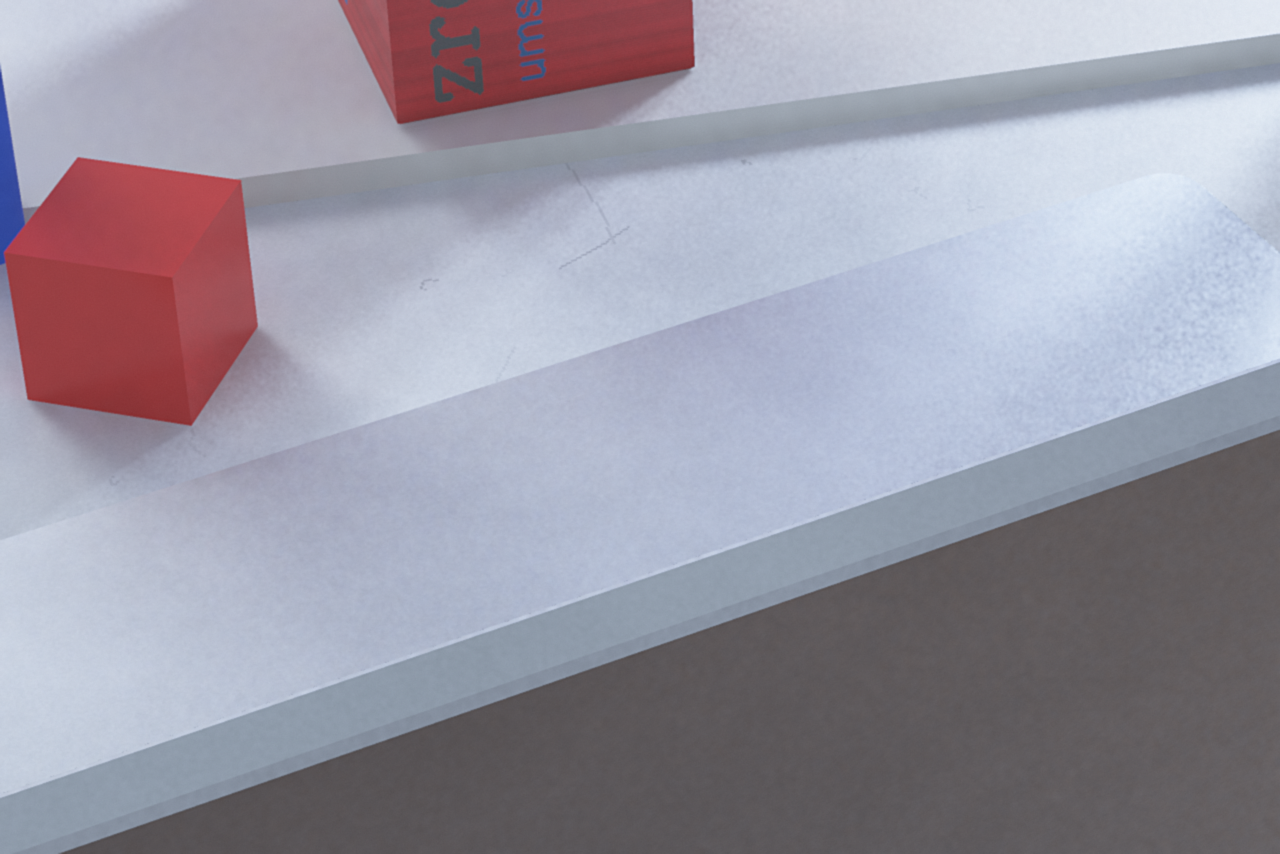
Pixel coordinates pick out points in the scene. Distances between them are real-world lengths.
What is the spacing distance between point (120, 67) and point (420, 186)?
0.08 meters

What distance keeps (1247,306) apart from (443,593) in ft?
0.57

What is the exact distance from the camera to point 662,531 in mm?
739

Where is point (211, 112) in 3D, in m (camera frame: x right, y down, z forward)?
(-0.092, -0.067, 0.870)

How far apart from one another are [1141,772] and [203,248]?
35.2 centimetres

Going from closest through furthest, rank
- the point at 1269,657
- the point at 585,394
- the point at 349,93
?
the point at 1269,657
the point at 585,394
the point at 349,93

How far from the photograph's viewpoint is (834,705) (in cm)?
42.1

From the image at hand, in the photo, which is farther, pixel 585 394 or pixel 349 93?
pixel 349 93

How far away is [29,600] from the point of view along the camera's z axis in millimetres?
730

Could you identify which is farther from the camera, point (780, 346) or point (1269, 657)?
point (780, 346)

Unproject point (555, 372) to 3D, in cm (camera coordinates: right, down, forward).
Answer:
(-1.6, -1.0, 78.0)

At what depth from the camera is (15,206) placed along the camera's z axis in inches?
32.91

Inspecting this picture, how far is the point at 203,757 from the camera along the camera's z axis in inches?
14.94

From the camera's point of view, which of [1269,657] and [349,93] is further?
[349,93]

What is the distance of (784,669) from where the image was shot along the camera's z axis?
1.344 ft

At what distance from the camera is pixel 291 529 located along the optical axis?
29.27 inches

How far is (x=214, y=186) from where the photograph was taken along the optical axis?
79.5 cm

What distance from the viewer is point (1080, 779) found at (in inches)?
18.24

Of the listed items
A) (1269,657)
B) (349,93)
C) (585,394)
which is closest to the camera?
(1269,657)

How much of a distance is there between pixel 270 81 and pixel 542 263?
3.41 inches

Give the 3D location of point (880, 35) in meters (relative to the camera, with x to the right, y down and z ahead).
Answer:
(0.052, -0.085, 0.884)

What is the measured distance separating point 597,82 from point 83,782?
507 mm

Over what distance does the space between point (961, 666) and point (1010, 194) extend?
427 mm
